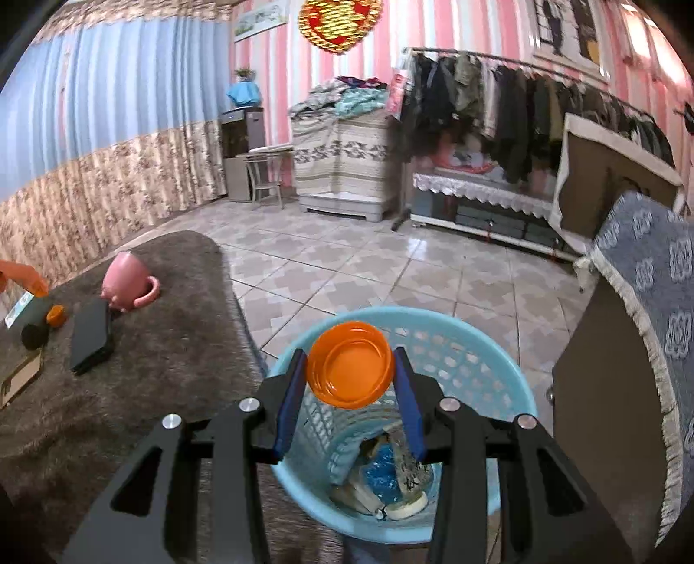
- The pink mug located at [128, 280] is how far from the small orange bowl located at [349, 364]? Measure in mm. Number only.
= 351
- What's the as-the-crow-flies distance from the light blue trash basket located at [498, 372] to pixel [273, 198]? Measure in mm. Number only.
= 2694
- Let me know the depth of the light blue trash basket located at [498, 372]. Measure in mm. Number only.
= 241
